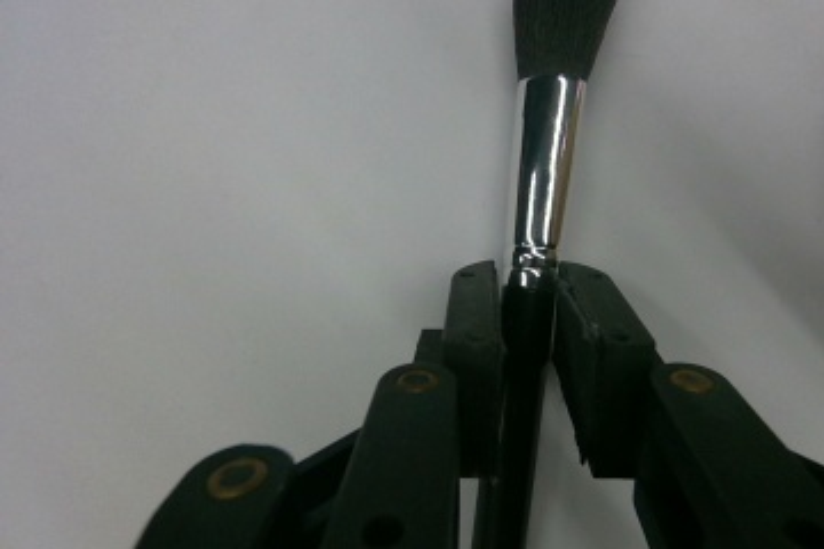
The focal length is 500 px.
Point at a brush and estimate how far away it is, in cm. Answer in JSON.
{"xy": [561, 26], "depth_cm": 8.7}
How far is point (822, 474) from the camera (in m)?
0.061
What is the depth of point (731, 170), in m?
0.117
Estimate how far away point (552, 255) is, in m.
0.090
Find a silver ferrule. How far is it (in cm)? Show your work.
Location: (550, 94)
Endpoints: (521, 284), (553, 76)
Apparent size = √((553 - 521)² + (284 - 76)²) = 210 px
Actual size ≈ 3.7 cm
Distance = focal length · actual size / apparent size = 500 · 3.7 / 210 = 8.8 cm
